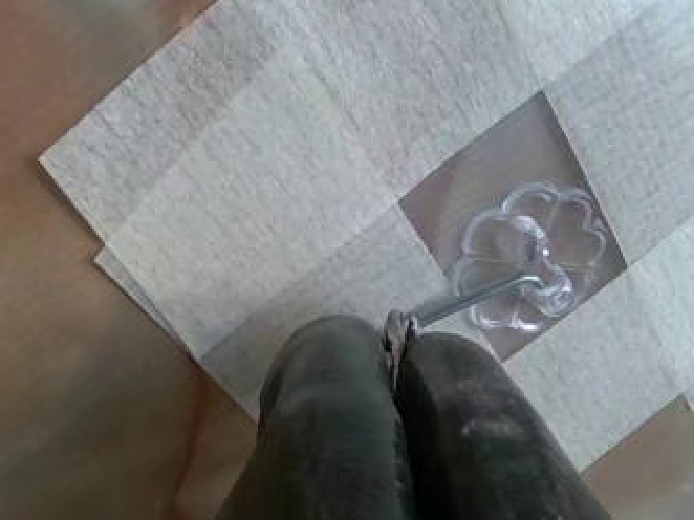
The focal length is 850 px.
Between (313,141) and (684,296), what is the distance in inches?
2.79

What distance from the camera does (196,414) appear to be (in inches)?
4.46

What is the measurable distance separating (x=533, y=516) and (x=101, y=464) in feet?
0.221

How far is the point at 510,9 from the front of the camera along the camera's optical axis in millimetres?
109

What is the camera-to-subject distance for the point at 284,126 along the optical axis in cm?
10.4

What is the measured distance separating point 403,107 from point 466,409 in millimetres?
44

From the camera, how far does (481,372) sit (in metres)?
0.095

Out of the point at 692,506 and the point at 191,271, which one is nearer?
the point at 191,271

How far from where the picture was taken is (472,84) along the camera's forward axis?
111mm

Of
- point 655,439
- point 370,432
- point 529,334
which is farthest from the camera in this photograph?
point 655,439

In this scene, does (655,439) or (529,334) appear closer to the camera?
(529,334)

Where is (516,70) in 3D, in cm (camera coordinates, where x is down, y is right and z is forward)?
(-2.4, 2.2, 11.3)

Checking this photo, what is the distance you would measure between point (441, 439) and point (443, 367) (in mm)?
23

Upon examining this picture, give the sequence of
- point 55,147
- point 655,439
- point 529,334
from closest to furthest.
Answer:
1. point 55,147
2. point 529,334
3. point 655,439

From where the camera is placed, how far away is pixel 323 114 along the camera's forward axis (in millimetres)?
105

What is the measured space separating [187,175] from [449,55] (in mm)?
36

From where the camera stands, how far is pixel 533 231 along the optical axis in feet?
0.407

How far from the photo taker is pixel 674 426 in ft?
0.500

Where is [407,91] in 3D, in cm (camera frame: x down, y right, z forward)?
(-2.1, 0.7, 10.8)

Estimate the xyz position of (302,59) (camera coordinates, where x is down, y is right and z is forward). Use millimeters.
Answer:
(-23, -5, 102)

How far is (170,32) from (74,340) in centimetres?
3.8

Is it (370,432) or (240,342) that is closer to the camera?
(370,432)

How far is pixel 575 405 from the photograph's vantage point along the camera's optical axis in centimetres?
14.0
